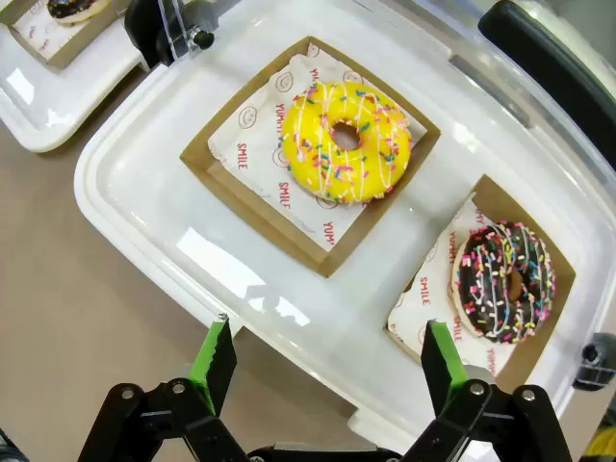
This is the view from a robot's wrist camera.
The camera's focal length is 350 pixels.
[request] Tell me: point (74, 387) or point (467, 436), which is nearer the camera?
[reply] point (467, 436)
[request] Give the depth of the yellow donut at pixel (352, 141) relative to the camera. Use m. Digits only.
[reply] 0.249
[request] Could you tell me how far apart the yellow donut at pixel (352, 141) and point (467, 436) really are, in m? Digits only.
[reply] 0.213
